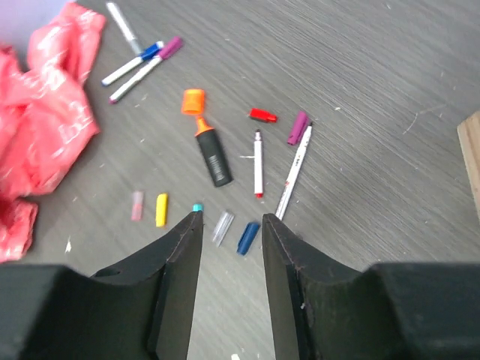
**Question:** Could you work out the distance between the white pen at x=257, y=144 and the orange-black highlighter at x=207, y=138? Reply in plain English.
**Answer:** ~6 cm

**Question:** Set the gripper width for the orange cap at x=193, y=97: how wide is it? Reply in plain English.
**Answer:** Looks like 3 cm.

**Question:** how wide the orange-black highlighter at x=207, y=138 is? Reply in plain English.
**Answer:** Around 3 cm across.

